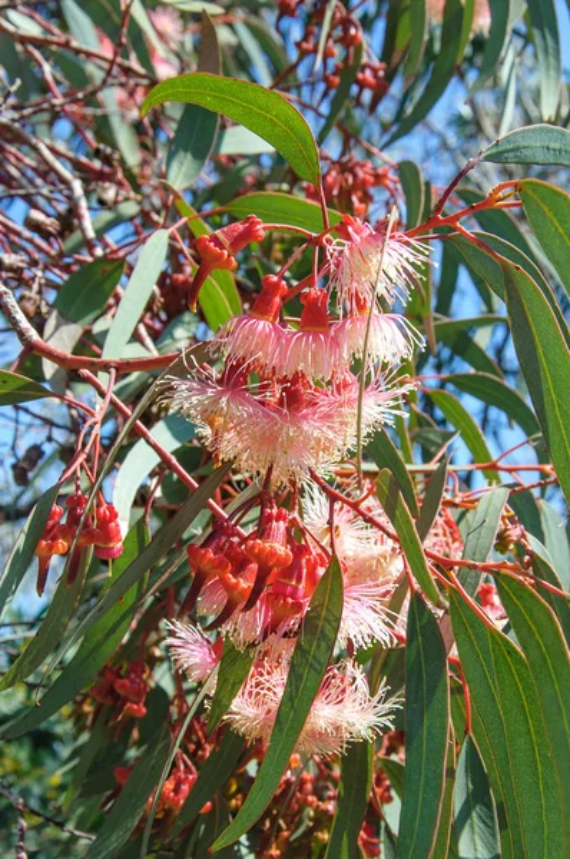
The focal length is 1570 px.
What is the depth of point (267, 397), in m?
0.476
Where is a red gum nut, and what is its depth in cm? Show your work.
Pixel: (265, 564)
Opposite edges: (247, 610), (272, 543)
Span in pixels = √((272 − 247)² + (610 − 543)²) = 72 px
True span ≈ 2.1 cm
Depth = focal length × true span ÷ span in pixels = 1570 × 2.1 ÷ 72 = 45.8 cm
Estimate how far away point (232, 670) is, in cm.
51.2
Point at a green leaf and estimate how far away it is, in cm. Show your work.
Pixel: (295, 699)
Opposite edges: (221, 848), (338, 564)
Span in pixels = √((338 − 221)² + (848 − 564)²) = 307 px
True span ≈ 9.3 cm
Depth = focal length × true span ÷ span in pixels = 1570 × 9.3 ÷ 307 = 47.6 cm
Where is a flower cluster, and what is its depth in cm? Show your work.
Pixel: (292, 443)
Opposite edges: (297, 748), (327, 232)
Span in pixels = √((327 − 297)² + (748 − 232)²) = 517 px
True span ≈ 15.6 cm
Depth = focal length × true span ÷ span in pixels = 1570 × 15.6 ÷ 517 = 47.4 cm
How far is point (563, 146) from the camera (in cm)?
46.8
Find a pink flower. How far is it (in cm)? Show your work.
Pixel: (325, 713)
Opposite edges: (232, 702), (390, 712)
Span in pixels = √((390 − 232)² + (712 − 702)²) = 158 px
True span ≈ 5.3 cm
Depth = focal length × true span ÷ span in pixels = 1570 × 5.3 ÷ 158 = 52.7 cm
